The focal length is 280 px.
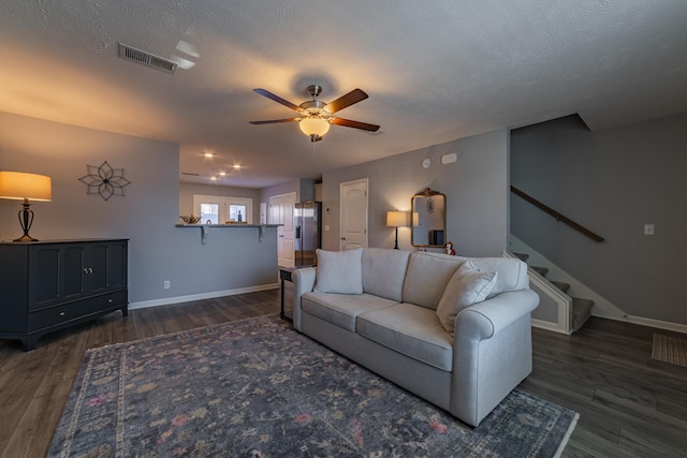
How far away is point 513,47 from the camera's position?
6.60 feet

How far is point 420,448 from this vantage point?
1.45 metres

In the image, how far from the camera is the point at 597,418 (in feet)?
5.58

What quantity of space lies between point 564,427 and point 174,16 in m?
3.34

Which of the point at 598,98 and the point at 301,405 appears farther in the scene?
the point at 598,98

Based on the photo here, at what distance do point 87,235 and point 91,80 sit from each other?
2116mm

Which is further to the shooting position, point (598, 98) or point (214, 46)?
point (598, 98)

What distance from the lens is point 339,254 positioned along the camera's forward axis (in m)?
3.05

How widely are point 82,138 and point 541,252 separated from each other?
6453mm

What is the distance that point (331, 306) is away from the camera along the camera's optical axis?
101 inches

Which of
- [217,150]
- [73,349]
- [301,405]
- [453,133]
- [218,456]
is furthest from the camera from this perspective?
[217,150]

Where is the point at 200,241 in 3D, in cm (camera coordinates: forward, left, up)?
(450, 228, -20)

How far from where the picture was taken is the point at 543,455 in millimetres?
1418

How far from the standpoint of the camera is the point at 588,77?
2.39 m

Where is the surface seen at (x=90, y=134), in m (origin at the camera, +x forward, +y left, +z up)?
(3.65, 3.25, 1.22)

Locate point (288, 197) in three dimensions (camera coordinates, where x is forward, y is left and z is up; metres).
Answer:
(7.96, 1.55, 0.87)

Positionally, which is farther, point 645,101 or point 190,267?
point 190,267

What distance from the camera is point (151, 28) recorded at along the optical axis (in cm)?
184

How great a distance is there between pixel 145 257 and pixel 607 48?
5355 mm

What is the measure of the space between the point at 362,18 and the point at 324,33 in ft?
0.89

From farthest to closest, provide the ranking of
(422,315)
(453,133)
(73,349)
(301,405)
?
(453,133) → (73,349) → (422,315) → (301,405)

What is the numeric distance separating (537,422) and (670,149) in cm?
364

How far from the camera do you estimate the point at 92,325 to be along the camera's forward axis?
129 inches
